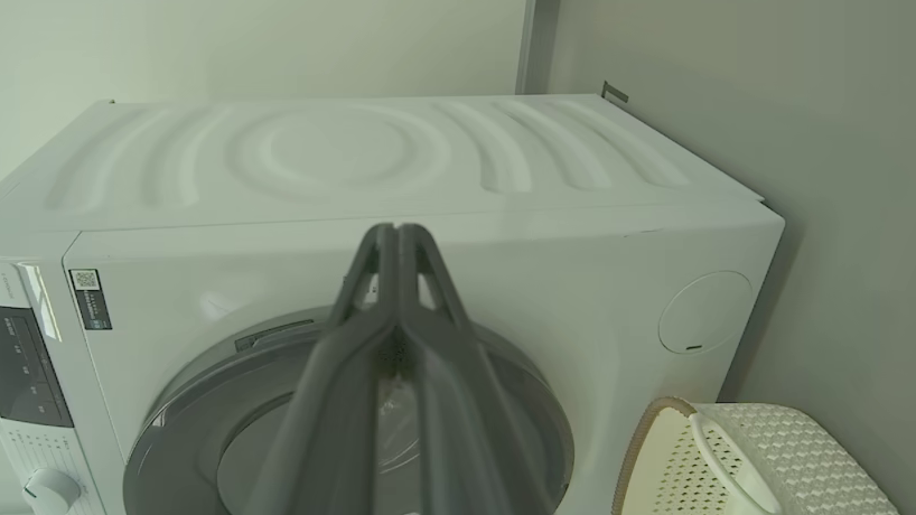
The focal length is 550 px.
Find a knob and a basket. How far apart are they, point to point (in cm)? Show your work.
Knob: at (52, 493), depth ~ 57.6 cm
Basket: at (814, 505), depth ~ 44.6 cm
Offset in the image plane ~ 71.4 cm
Depth offset = 57.6 - 44.6 = 13.0 cm
Total distance = sqrt(offset in the image plane**2 + depth offset**2) = sqrt(71.4**2 + 13.0**2) = 72.6 cm
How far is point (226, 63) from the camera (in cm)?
103.3
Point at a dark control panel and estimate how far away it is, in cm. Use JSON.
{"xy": [8, 359], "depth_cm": 50.7}
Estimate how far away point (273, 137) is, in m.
0.739
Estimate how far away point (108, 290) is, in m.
0.480
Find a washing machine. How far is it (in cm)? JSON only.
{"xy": [356, 159], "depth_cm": 68.0}
